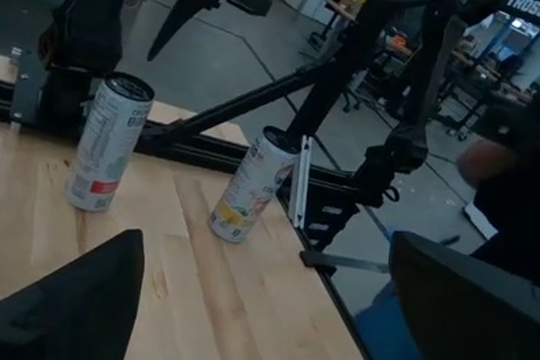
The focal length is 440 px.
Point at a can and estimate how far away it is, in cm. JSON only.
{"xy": [121, 106], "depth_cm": 43.0}
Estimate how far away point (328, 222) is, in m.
0.874
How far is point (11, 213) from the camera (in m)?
0.452
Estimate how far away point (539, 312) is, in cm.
6.6
